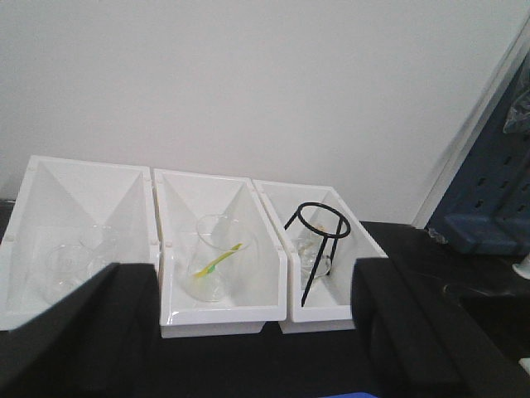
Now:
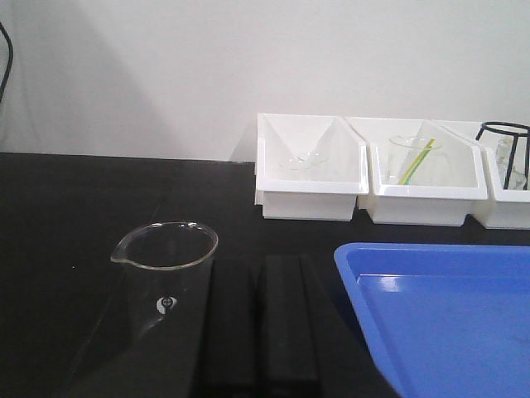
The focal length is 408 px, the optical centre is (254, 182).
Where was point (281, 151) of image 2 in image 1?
[66, 207]
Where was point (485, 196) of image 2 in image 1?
[284, 317]
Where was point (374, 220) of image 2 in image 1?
[163, 336]
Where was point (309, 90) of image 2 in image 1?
[112, 126]
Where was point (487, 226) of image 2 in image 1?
[284, 331]
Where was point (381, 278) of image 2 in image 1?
out of view
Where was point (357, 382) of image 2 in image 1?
on the gripper
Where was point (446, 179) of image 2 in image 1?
[252, 276]
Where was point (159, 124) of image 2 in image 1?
out of view
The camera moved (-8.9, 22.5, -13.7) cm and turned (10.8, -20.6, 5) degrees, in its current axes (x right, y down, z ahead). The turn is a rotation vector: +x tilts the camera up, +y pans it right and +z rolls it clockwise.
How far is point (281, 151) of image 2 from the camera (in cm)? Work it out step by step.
Same point in image 1: (66, 207)
Lens distortion: small
Without the rotation = (66, 207) rotated by (-10.8, 20.6, -5) degrees = (227, 290)
Shift in y = 290 − 151 = 139 px
Pixels from centre = 290 − 182 = 108 px
Depth = (focal length × move down − pixels from centre × move ahead) ÷ shift = (408 × 22.5 − 108 × (-13.7)) ÷ 139 = (9180 − (-1479.6)) ÷ 139 = 10659.6 ÷ 139 = 76.7 cm
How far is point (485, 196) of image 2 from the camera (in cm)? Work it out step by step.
Same point in image 1: (284, 317)
Lens distortion: small
Without the rotation = (284, 317) rotated by (-10.8, 20.6, -5) degrees = (472, 420)
Shift in y = 420 − 196 = 224 px
Pixels from centre = 420 − 182 = 238 px
Depth = (focal length × move down − pixels from centre × move ahead) ÷ shift = (408 × 22.5 − 238 × (-13.7)) ÷ 224 = (9180 − (-3260.6)) ÷ 224 = 12440.6 ÷ 224 = 55.5 cm
